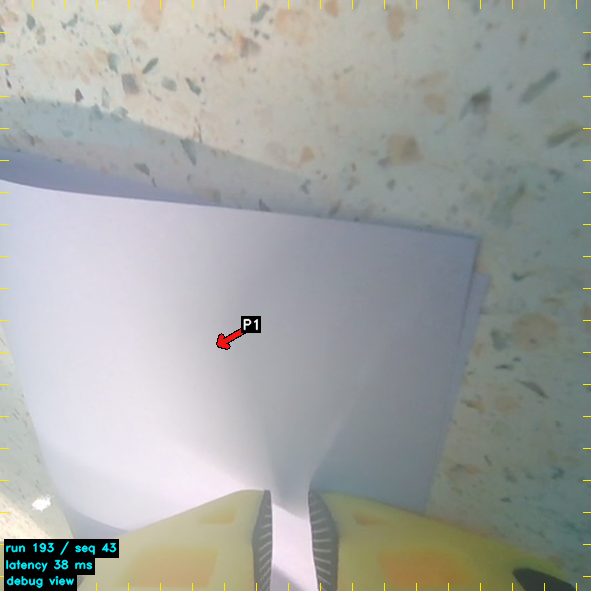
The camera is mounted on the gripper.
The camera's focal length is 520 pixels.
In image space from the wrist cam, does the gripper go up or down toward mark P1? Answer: up
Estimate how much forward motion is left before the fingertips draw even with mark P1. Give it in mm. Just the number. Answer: 5
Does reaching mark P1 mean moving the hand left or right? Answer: left
